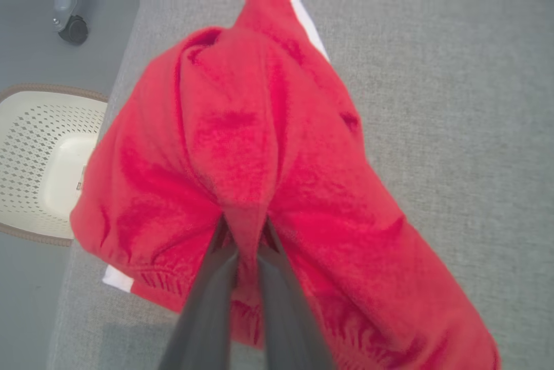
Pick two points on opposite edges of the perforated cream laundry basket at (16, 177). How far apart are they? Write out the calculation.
Actual size ≈ 24.9 cm
Opposite edges: (3, 231), (41, 84)
Size in pixels = √((41 - 3)² + (231 - 84)²) = 152 px
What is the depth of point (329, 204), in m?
0.090
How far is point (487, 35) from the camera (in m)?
0.154
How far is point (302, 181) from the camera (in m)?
0.090
